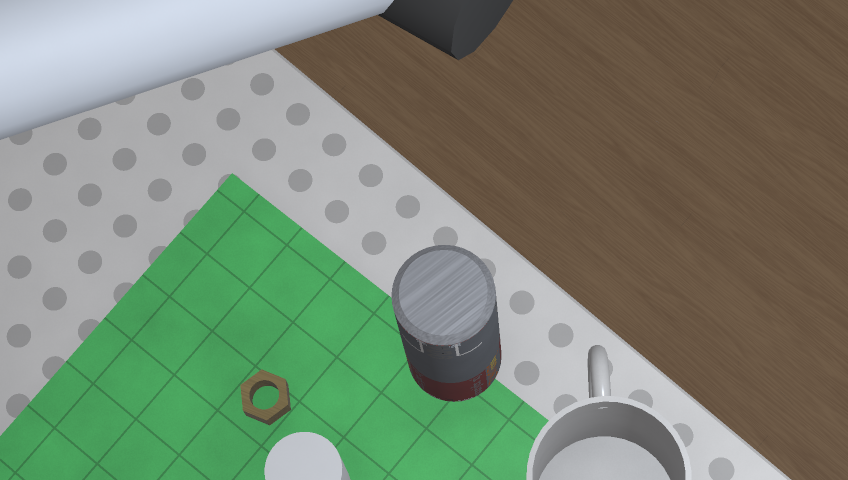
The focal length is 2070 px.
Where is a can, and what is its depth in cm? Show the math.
Pixel: (448, 322)
Edges: (399, 328), (497, 318)
Size in pixels = √((497 − 399)² + (328 − 318)²) = 99 px
Physical size ≈ 5.0 cm
Depth = focal length × physical size ÷ size in pixels = 2070 × 5.0 ÷ 99 = 104.5 cm
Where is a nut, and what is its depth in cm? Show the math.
Pixel: (254, 386)
Edges: (245, 412), (286, 381)
Size in pixels = √((286 − 245)² + (412 − 381)²) = 51 px
Physical size ≈ 2.9 cm
Depth = focal length × physical size ÷ size in pixels = 2070 × 2.9 ÷ 51 = 117.7 cm
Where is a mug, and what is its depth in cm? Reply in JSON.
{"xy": [607, 438], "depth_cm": 115.3}
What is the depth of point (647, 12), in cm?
207.7
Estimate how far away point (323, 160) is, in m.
1.220
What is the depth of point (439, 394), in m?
1.153
